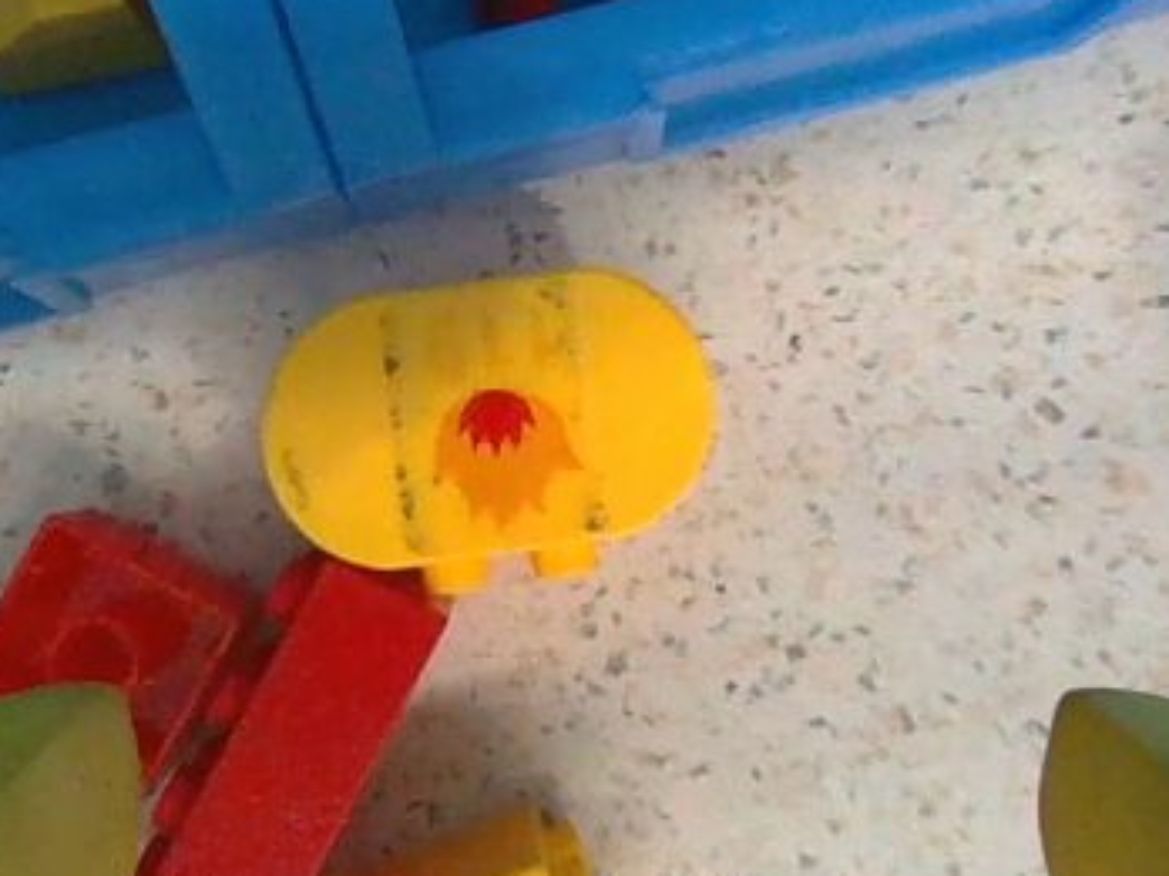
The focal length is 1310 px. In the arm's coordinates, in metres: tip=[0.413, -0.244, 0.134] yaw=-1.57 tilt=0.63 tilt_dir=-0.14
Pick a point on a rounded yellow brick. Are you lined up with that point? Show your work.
Rounded yellow brick: at (485, 427)
Spot straight below the gripper: (515, 605)
Gap right in the picture ≈ -0.006 m
Gap up in the picture ≈ 0.027 m
Picture right, in the arm's axes = (cos(yaw), sin(yaw)) = (cos(-1.57), sin(-1.57)) = (0.001, -1.000)
Picture up, in the arm's axes = (-sin(yaw), cos(yaw)) = (1.000, 0.001)
Move = gap right * picture right + gap up * picture up = -0.006 * (0.001, -1.000) + 0.027 * (1.000, 0.001) = (0.027, 0.006) m
Target = tip + move = (0.413, -0.244) + (0.027, 0.006) = (0.440, -0.238) m
Length of the move = sqrt(0.027^2 + 0.006^2) = 0.028 m
Lined up (within 0.02 m)? 0.028 >= 0.02, so no
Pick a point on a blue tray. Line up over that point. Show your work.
Blue tray: at (905, 18)
Spot straight below the gripper: (515, 605)
Gap right in the picture ≈ 0.047 m
Gap up in the picture ≈ 0.078 m
Picture right, in the arm's axes = (cos(yaw), sin(yaw)) = (cos(-1.57), sin(-1.57)) = (0.001, -1.000)
Picture up, in the arm's axes = (-sin(yaw), cos(yaw)) = (1.000, 0.001)
Move = gap right * picture right + gap up * picture up = 0.047 * (0.001, -1.000) + 0.078 * (1.000, 0.001) = (0.078, -0.047) m
Target = tip + move = (0.413, -0.244) + (0.078, -0.047) = (0.491, -0.291) m
Length of the move = sqrt(0.078^2 + (-0.047)^2) = 0.091 m
Lined up already (within 0.02 m)? 0.091 >= 0.02, so no
